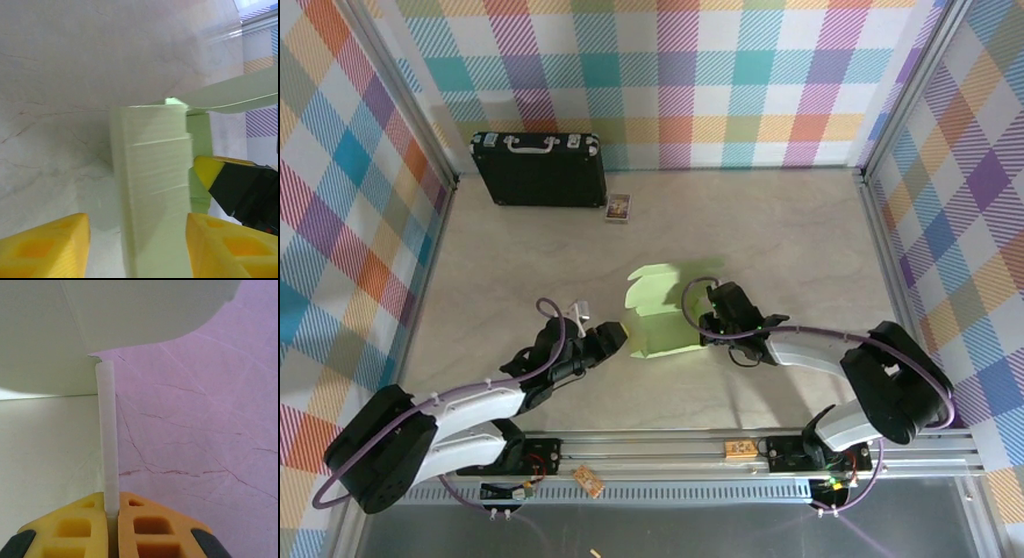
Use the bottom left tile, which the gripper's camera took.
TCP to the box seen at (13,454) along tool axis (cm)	3.8
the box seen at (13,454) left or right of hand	left
